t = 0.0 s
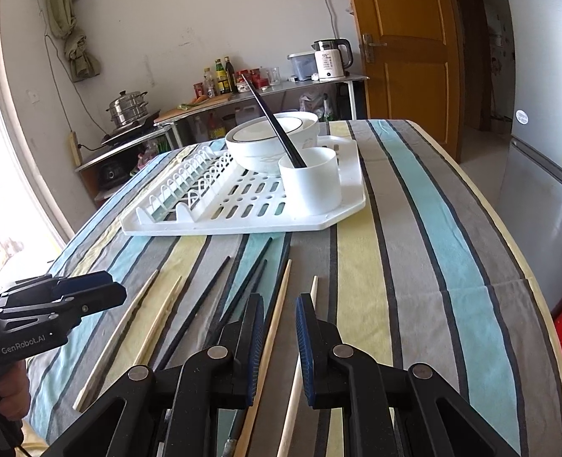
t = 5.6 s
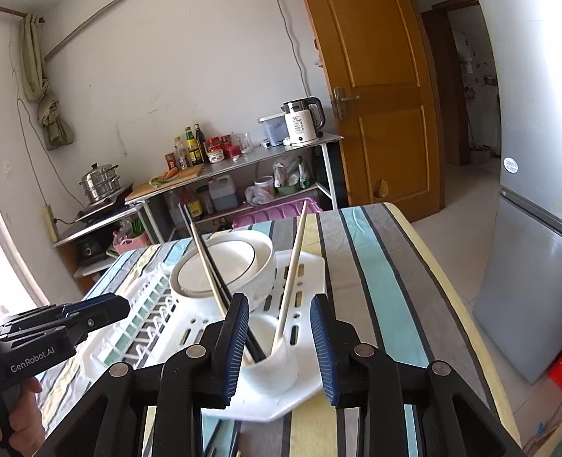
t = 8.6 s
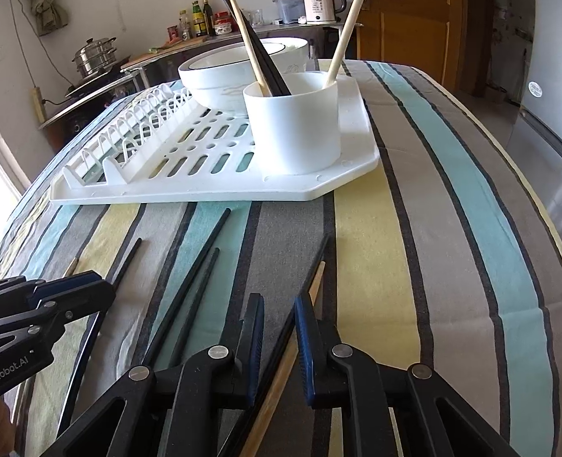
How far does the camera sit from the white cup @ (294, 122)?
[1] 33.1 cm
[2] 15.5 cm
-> 2
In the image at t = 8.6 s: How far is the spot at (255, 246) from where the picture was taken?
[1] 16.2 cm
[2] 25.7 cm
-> 1
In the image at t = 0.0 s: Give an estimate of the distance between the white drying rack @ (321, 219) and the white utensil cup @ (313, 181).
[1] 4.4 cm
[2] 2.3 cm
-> 1
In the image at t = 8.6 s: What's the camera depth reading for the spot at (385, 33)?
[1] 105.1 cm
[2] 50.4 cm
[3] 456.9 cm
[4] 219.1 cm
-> 1
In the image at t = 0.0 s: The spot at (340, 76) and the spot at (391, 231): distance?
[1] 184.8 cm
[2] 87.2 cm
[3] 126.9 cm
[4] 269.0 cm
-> 3
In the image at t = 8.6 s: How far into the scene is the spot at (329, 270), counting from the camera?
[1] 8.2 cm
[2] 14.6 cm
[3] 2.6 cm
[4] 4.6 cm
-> 2
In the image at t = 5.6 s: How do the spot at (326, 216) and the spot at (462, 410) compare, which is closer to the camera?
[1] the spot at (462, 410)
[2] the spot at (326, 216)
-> 1
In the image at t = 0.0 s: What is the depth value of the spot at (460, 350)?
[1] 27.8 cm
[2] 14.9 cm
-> 2
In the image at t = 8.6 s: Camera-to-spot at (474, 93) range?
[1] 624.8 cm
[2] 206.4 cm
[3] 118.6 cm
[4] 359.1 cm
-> 2
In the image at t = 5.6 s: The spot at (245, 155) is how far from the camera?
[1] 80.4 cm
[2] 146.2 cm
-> 2
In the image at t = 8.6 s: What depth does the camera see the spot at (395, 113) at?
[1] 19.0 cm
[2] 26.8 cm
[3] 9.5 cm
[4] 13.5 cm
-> 2
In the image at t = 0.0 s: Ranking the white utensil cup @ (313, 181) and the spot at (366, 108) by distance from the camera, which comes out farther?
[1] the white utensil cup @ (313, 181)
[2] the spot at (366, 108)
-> 2
